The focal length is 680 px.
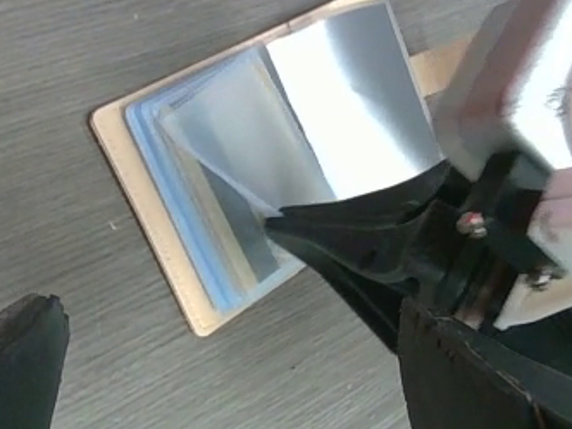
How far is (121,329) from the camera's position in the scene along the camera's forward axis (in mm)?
269

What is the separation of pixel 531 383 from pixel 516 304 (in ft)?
0.26

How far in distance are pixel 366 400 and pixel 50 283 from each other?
0.551 ft

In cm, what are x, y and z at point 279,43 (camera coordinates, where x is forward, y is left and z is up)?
(29.8, 0.3, 7.4)

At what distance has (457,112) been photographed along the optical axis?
140mm

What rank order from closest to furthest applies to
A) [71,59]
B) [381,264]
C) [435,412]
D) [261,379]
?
[435,412], [381,264], [71,59], [261,379]

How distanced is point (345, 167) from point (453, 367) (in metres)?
0.21

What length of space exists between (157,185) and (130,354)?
0.228 ft

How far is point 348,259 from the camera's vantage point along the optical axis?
23.1cm

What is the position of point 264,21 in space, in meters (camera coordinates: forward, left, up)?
(0.305, 0.010, 0.086)

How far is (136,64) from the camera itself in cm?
27.3

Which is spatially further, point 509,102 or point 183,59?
point 183,59

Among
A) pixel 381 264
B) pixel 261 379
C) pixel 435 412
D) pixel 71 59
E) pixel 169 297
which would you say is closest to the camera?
pixel 435 412

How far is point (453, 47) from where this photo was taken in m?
0.37

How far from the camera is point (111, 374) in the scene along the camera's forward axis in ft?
0.87

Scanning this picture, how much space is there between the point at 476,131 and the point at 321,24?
19.0cm

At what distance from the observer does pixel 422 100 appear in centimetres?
34.5

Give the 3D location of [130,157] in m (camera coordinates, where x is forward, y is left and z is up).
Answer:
(0.269, 0.063, 0.023)

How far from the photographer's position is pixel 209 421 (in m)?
0.29

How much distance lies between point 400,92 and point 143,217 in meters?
0.14

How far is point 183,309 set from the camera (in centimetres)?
28.1
